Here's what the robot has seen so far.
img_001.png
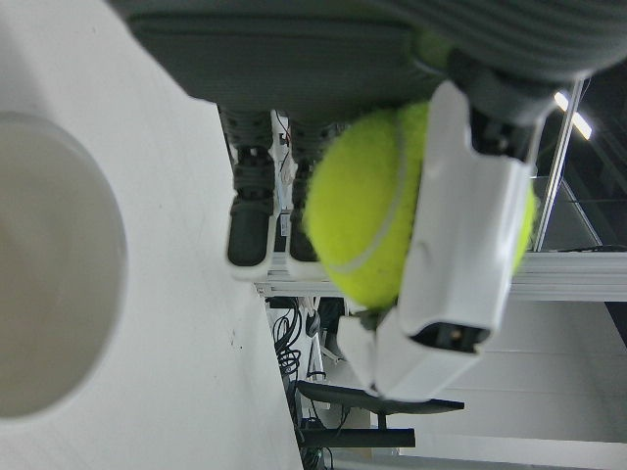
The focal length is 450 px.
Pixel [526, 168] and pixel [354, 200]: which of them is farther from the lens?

pixel [354, 200]

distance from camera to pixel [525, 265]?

~60.2 cm

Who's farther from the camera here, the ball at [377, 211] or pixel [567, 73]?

the ball at [377, 211]

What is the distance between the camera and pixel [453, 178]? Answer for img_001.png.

~7.6 cm

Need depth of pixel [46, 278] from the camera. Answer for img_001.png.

~18.8 cm

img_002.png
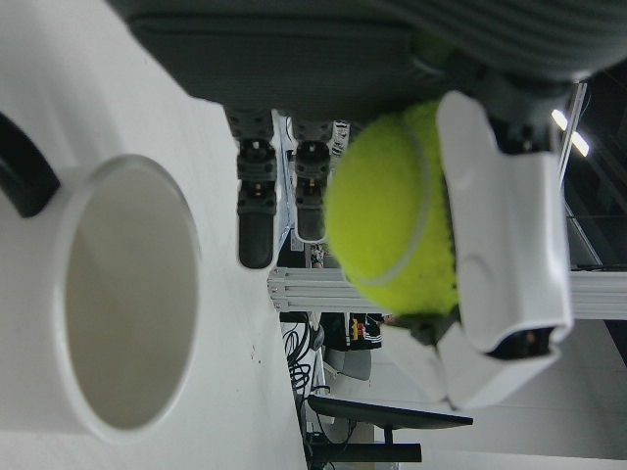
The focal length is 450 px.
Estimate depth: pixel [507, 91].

~6.8 cm

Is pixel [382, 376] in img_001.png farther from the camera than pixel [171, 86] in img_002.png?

nope

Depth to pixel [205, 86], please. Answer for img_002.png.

~9.4 cm

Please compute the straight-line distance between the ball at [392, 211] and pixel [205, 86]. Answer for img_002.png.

~4.6 cm

